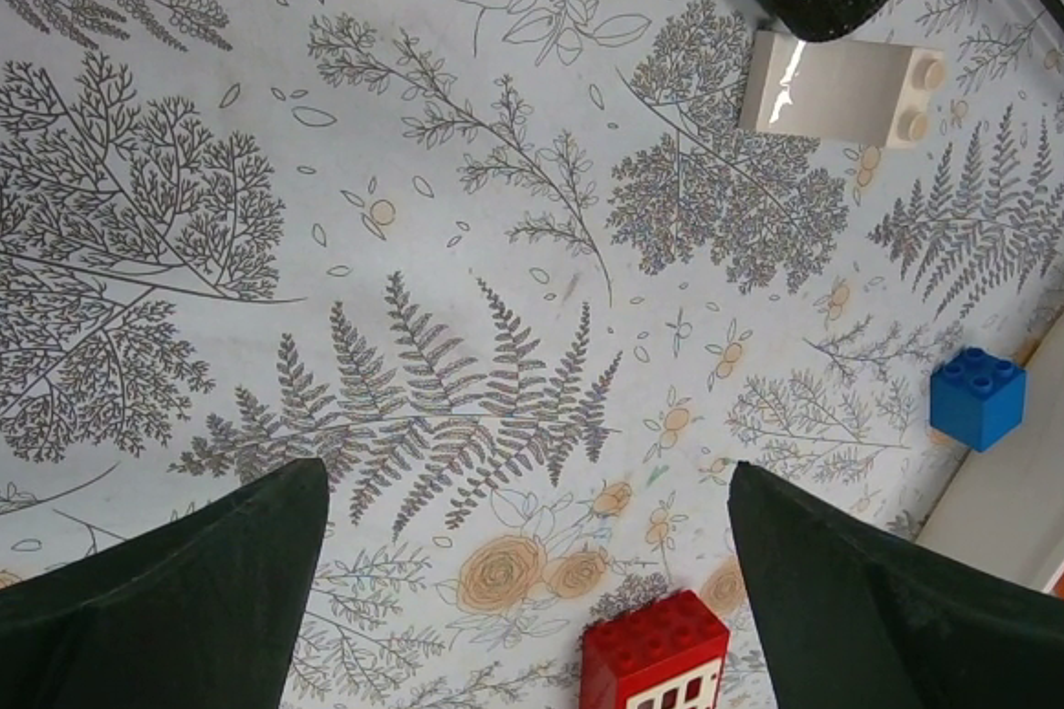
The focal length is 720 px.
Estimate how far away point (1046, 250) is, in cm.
38.0
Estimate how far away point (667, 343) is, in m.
0.284
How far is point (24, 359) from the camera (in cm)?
18.4
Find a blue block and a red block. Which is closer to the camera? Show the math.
Blue block: pixel (978, 389), depth ≈ 36.1 cm
Red block: pixel (652, 660), depth ≈ 32.7 cm
Comparison: 32.7 < 36.1
Closer: red block
